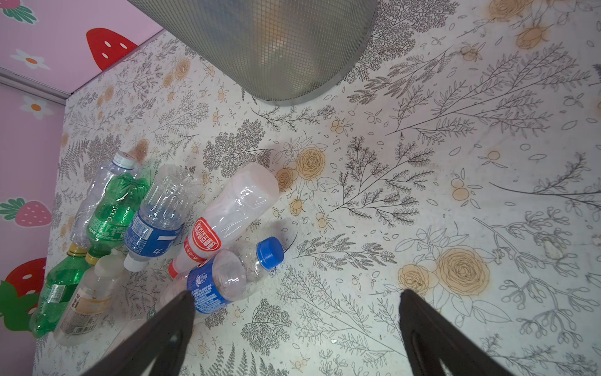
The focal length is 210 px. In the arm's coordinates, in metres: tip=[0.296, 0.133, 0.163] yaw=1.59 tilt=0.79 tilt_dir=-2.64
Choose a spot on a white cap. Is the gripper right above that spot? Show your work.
White cap: pixel (124, 159)
Where the gripper would land: (354, 260)
Offset right in the picture ≈ -0.393 m
Offset up in the picture ≈ 0.149 m
Picture right, in the arm's axes = (cos(yaw), sin(yaw)) = (cos(1.59), sin(1.59)) = (-0.019, 1.000)
Picture up, in the arm's axes = (-sin(yaw), cos(yaw)) = (-1.000, -0.019)
Move = offset right · picture right + offset up · picture up = -0.393 · (-0.019, 1.000) + 0.149 · (-1.000, -0.019) = (-0.142, -0.396) m
Target = tip + move = (0.296, 0.133) + (-0.142, -0.396) = (0.154, -0.263) m
Length of the move = √((-0.142)² + (-0.396)²) = 0.421 m
Lined up (within 0.02 m)? 0.421 ≥ 0.02, so no
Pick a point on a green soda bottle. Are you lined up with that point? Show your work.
Green soda bottle: pixel (126, 191)
Where the gripper would land: (354, 260)
Offset right in the picture ≈ -0.360 m
Offset up in the picture ≈ 0.092 m
Picture right, in the arm's axes = (cos(yaw), sin(yaw)) = (cos(1.59), sin(1.59)) = (-0.019, 1.000)
Picture up, in the arm's axes = (-sin(yaw), cos(yaw)) = (-1.000, -0.019)
Move = offset right · picture right + offset up · picture up = -0.360 · (-0.019, 1.000) + 0.092 · (-1.000, -0.019) = (-0.085, -0.362) m
Target = tip + move = (0.296, 0.133) + (-0.085, -0.362) = (0.211, -0.229) m
Length of the move = √((-0.085)² + (-0.362)²) = 0.372 m
Lined up (within 0.02 m)? 0.372 ≥ 0.02, so no
